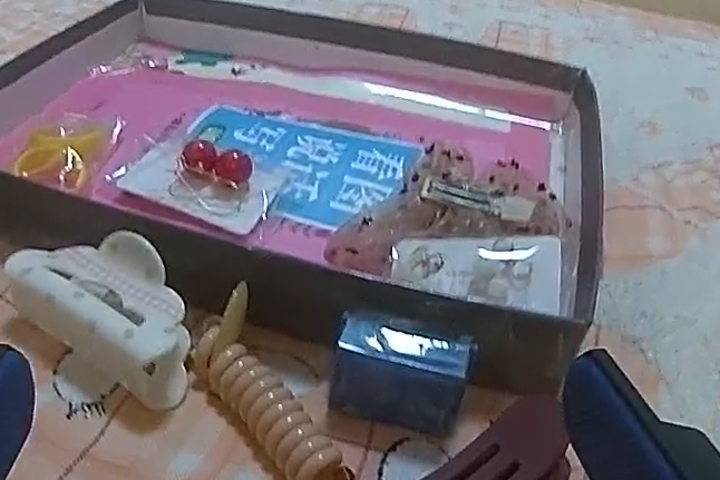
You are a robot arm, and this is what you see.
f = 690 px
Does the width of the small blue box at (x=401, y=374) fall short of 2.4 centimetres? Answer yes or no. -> no
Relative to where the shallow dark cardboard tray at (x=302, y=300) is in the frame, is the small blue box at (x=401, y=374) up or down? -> down
